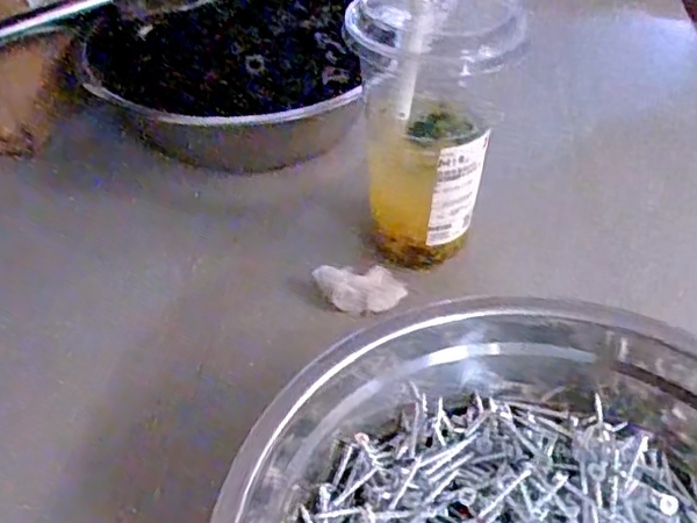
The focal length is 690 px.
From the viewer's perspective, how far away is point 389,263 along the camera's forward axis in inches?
16.93

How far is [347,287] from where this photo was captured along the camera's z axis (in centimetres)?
41.6

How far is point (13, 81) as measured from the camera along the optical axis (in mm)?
501

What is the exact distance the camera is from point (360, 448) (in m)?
0.307

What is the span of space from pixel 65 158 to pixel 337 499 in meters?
0.383

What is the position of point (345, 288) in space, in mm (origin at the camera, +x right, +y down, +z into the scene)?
(-2, 16, 416)

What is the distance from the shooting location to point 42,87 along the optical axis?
1.690ft

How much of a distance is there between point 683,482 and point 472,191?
0.621 feet

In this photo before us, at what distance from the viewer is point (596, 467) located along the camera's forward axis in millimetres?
289

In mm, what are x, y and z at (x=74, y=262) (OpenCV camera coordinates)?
(-222, 0, 561)

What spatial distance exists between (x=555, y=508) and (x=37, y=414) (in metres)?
0.388

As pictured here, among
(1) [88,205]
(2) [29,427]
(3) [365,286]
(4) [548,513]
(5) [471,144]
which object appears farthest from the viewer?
(1) [88,205]

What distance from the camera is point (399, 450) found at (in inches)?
12.20

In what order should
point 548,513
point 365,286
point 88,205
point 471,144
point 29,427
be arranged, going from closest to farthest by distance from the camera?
point 548,513
point 471,144
point 365,286
point 29,427
point 88,205

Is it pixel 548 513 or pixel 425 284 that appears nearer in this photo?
pixel 548 513

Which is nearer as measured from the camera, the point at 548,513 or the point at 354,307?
the point at 548,513

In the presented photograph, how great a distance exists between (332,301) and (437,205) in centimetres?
8.4

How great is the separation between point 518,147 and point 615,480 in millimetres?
315

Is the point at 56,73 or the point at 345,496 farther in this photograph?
the point at 56,73

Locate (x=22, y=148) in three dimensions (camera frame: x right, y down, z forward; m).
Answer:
(-0.248, -0.086, 0.527)

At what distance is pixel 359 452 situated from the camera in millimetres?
307

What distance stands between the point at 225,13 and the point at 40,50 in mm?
138

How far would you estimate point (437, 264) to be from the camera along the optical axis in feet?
1.437
